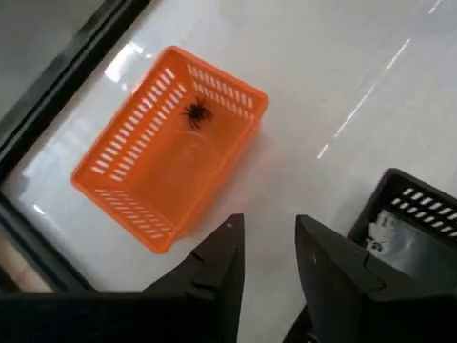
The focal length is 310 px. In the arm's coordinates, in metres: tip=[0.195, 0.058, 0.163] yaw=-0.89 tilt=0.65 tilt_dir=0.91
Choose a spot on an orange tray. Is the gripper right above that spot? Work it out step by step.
Orange tray: pixel (168, 147)
Going straight down, the gripper lands at: (288, 248)
Offset right in the image ≈ -0.116 m
Offset up in the image ≈ 0.102 m
Image right, in the arm's axes = (cos(yaw), sin(yaw)) = (cos(-0.89), sin(-0.89)) = (0.629, -0.777)
Image up, in the arm's axes = (-sin(yaw), cos(yaw)) = (0.777, 0.629)
Move = offset right · image right + offset up · image up = -0.116 · (0.629, -0.777) + 0.102 · (0.777, 0.629) = (0.006, 0.154) m
Target = tip + move = (0.195, 0.058) + (0.006, 0.154) = (0.201, 0.212) m
Distance to move = √(0.006² + 0.154²) = 0.154 m
Lined up (within 0.02 m)? 0.154 ≥ 0.02, so no
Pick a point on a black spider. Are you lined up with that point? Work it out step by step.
Black spider: pixel (197, 113)
Going straight down, the gripper lands at: (288, 248)
Offset right in the image ≈ -0.084 m
Offset up in the image ≈ 0.134 m
Image right, in the arm's axes = (cos(yaw), sin(yaw)) = (cos(-0.89), sin(-0.89)) = (0.629, -0.777)
Image up, in the arm's axes = (-sin(yaw), cos(yaw)) = (0.777, 0.629)
Move = offset right · image right + offset up · image up = -0.084 · (0.629, -0.777) + 0.134 · (0.777, 0.629) = (0.051, 0.150) m
Target = tip + move = (0.195, 0.058) + (0.051, 0.150) = (0.246, 0.208) m
Distance to move = √(0.051² + 0.150²) = 0.158 m
Lined up (within 0.02 m)? 0.158 ≥ 0.02, so no
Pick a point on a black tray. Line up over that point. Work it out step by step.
Black tray: pixel (440, 239)
Going straight down, the gripper lands at: (288, 248)
Offset right in the image ≈ 0.122 m
Offset up in the image ≈ 0.005 m
Image right, in the arm's axes = (cos(yaw), sin(yaw)) = (cos(-0.89), sin(-0.89)) = (0.629, -0.777)
Image up, in the arm's axes = (-sin(yaw), cos(yaw)) = (0.777, 0.629)
Move = offset right · image right + offset up · image up = 0.122 · (0.629, -0.777) + 0.005 · (0.777, 0.629) = (0.081, -0.092) m
Target = tip + move = (0.195, 0.058) + (0.081, -0.092) = (0.276, -0.034) m
Distance to move = √(0.081² + (-0.092)²) = 0.123 m
Lined up to begin with (within 0.02 m)? 0.123 ≥ 0.02, so no
